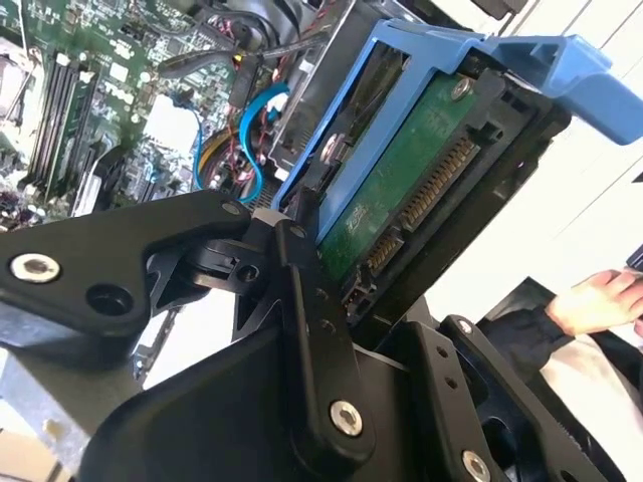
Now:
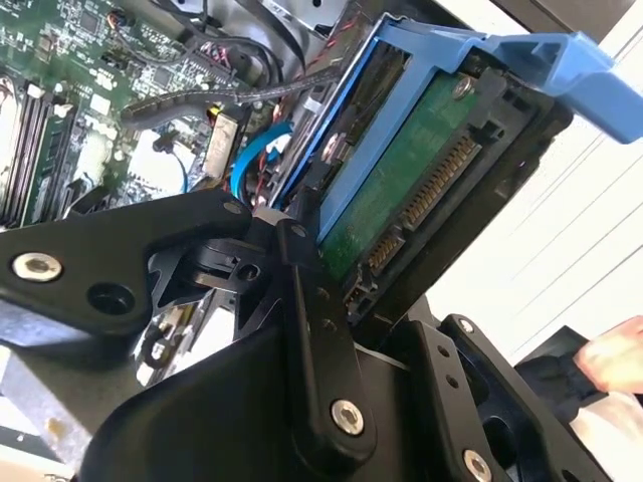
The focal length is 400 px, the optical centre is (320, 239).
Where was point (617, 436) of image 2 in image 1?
[583, 381]
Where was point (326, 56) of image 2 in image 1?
[317, 25]
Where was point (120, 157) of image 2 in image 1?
[136, 120]
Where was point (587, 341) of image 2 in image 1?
[554, 294]
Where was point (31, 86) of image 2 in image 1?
[60, 55]
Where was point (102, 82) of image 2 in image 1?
[121, 52]
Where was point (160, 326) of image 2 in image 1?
hidden
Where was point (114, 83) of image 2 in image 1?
[131, 53]
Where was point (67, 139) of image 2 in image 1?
[89, 103]
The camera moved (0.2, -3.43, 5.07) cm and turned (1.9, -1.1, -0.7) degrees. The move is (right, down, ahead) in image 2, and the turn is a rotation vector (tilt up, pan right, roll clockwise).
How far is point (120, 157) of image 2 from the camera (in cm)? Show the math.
Match in image 1: (136, 120)
Lens distortion: small
Corrected for the turn = (136, 120) rotated by (-1.9, 1.1, 0.7) degrees = (148, 133)
Disparity in x = 148 − 120 = 28 px
Pixels from centre = 148 − 320 = -172 px
Depth = (focal length × move right − pixels from centre × move ahead) / disparity = (400 × 0.2 − (-172) × 5.07) / 28 = (80 − (-872.04)) / 28 = 952.04 / 28 = 34.0 cm
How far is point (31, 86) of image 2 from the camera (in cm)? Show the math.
Match in image 1: (60, 55)
Lens distortion: small
Corrected for the turn = (60, 55) rotated by (-1.9, 1.1, 0.7) degrees = (77, 70)
Disparity in x = 77 − 31 = 46 px
Pixels from centre = 77 − 320 = -243 px
Depth = (focal length × move right − pixels from centre × move ahead) / disparity = (400 × 0.2 − (-243) × 5.07) / 46 = (80 − (-1232.01)) / 46 = 1312.01 / 46 = 28.5 cm
